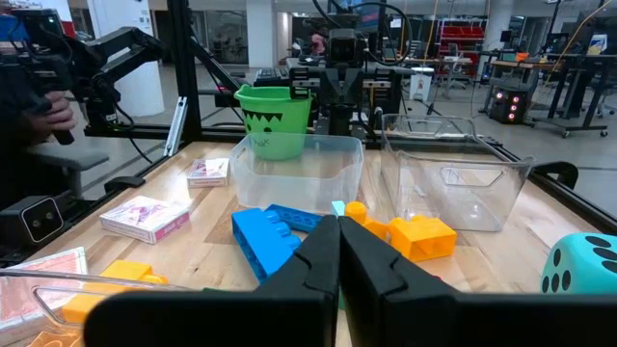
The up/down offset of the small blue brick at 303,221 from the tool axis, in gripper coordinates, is 6 inches down.
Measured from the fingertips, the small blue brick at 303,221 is 13 inches away.
